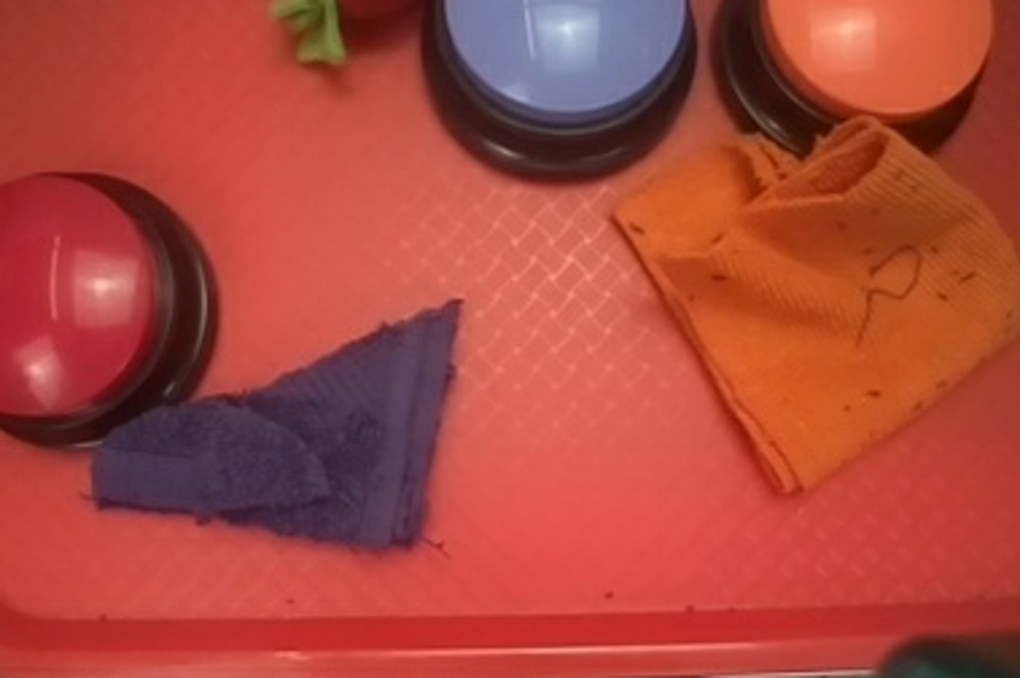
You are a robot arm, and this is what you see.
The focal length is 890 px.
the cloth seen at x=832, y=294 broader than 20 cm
No.

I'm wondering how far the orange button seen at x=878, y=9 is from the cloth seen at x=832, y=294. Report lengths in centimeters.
It comes to 8.4 cm.

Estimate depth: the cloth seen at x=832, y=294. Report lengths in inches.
Depth: 10.4 in.

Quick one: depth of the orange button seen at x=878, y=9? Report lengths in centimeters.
About 25.3 cm.

